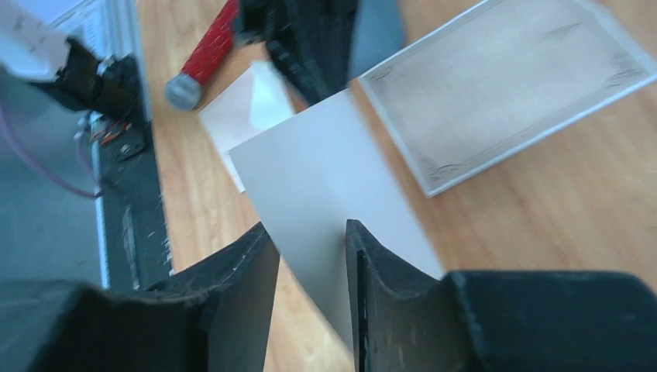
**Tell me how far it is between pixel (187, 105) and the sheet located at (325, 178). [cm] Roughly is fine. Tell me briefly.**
Roughly 42 cm.

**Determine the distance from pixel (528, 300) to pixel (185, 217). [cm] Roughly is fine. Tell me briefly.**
Around 50 cm.

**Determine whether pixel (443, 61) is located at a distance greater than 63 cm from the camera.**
No.

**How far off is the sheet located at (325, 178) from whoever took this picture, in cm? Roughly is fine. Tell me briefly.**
16 cm from the camera.

